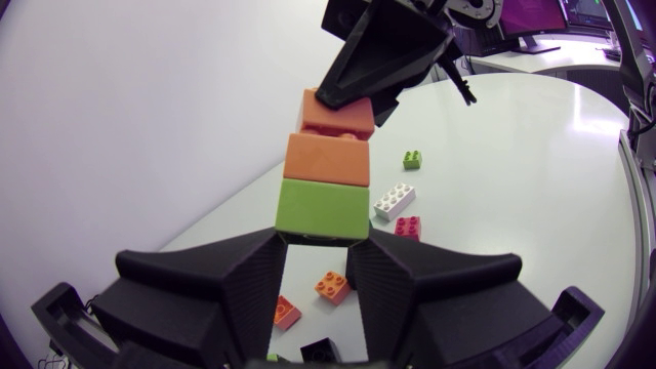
[INFO] real distance the top orange brick at column 337, row 114 to the red brick at column 406, row 228: 0.229 metres.
[INFO] the red brick at column 406, row 228 z distance from camera: 0.274 metres.
[INFO] camera-nearest of the spot at column 178, row 139 and the white brick at column 392, row 199: The white brick at column 392, row 199.
